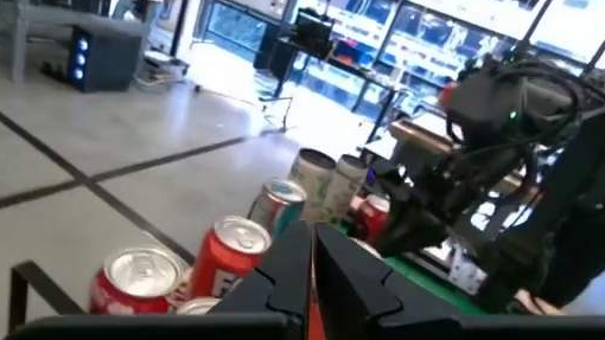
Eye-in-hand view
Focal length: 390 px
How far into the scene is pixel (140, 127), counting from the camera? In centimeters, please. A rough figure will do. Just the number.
272
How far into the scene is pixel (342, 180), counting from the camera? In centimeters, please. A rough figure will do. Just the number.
72
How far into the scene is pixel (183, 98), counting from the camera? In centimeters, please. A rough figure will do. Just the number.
366
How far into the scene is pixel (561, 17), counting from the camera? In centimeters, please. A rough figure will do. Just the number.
352
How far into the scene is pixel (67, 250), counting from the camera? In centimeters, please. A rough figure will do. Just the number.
146
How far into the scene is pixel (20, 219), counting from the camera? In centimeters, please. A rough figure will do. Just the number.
151
